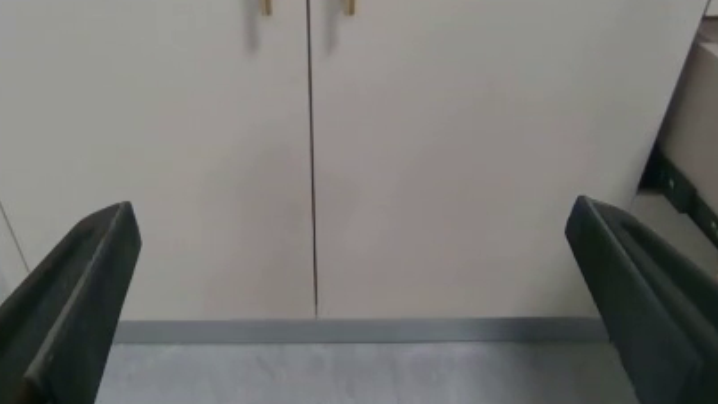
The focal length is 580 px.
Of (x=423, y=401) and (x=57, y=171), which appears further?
(x=423, y=401)

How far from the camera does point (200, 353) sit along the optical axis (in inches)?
38.15

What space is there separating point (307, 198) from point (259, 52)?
20.0 cm

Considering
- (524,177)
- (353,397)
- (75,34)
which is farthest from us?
(353,397)

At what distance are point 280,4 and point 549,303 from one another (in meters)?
0.58

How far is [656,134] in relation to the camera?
72.4cm

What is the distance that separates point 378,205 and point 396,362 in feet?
1.10

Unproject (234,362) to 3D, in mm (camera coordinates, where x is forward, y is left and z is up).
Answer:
(957, 212, -272)

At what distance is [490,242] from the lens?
2.662ft

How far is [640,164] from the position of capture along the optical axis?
74.8 centimetres

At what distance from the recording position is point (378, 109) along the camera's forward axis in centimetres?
68.5

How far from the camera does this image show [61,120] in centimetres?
66.7

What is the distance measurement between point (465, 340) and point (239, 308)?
396 millimetres

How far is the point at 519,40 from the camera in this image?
646mm

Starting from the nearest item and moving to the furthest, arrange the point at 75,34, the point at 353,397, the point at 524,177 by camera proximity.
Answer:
the point at 75,34
the point at 524,177
the point at 353,397

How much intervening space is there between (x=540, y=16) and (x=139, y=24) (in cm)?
41.8

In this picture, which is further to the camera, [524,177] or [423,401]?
[423,401]

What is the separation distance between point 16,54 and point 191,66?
0.622 ft

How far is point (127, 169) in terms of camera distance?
711mm

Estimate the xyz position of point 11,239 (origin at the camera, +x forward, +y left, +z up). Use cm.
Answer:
(76.3, 47.8, -5.1)

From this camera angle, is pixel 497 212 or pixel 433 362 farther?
pixel 433 362

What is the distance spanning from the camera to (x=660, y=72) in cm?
68.0

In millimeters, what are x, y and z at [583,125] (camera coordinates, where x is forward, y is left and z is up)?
(712, -261, 88)
